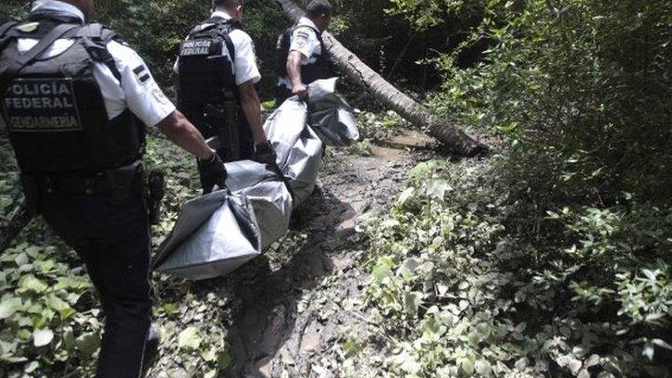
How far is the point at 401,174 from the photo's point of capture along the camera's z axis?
507 cm

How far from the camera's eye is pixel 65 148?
7.39 ft

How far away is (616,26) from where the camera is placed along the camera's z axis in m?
2.77

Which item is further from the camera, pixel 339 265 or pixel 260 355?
pixel 339 265

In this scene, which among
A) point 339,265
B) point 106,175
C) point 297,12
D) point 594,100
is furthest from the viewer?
point 297,12

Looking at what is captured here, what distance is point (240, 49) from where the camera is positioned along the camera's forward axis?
11.8ft

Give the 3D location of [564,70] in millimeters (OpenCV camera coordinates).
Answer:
(1482, -767, 3006)

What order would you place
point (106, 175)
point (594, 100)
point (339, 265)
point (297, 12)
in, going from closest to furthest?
1. point (106, 175)
2. point (594, 100)
3. point (339, 265)
4. point (297, 12)

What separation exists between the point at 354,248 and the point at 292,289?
25.1 inches

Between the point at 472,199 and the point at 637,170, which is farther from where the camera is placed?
the point at 472,199

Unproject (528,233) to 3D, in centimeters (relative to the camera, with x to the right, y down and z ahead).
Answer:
(137, 31, 332)

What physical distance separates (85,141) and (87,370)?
133 centimetres

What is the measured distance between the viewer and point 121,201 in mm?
2413

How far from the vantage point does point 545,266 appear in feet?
10.2

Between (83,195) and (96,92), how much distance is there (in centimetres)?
53

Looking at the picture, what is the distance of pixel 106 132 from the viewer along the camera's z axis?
229cm

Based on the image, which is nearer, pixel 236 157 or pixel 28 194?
pixel 28 194

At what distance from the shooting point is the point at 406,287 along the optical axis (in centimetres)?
316

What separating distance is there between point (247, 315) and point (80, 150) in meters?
1.59

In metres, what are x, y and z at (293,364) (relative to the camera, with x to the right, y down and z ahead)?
(-0.26, 1.07, 2.92)

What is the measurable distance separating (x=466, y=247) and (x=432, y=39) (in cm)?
629

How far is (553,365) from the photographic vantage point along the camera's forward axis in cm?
256

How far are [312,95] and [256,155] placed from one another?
131 cm
